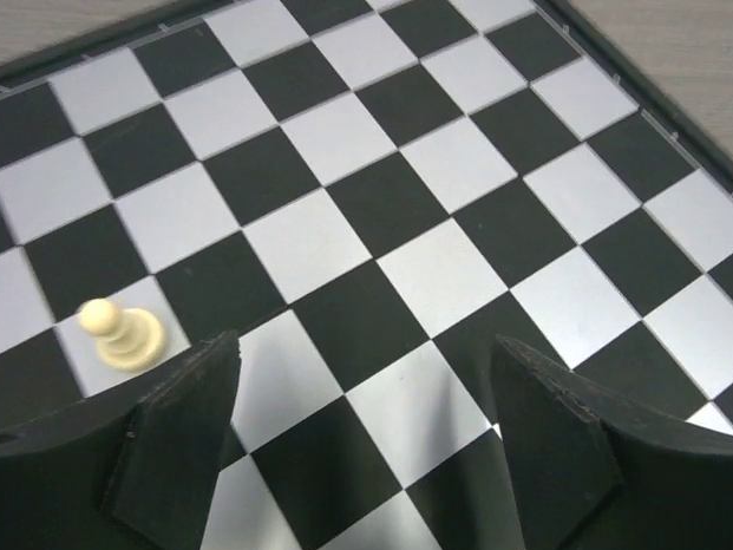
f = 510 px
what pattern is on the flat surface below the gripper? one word Checkered
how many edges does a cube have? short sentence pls A cube has 12 edges.
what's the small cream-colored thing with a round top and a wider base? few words a chess pawn
How far does the TCP still need to travel forward to reach the level of the chessboard @ (368, 226)? Use a full sentence. Projected onto the approach axis, the distance from the fingertips to the chessboard @ (368, 226) comes to 0.06 m.
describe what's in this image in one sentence A gripper's two dark fingers are over a black and white chessboard with a single cream pawn on it, near the left finger.
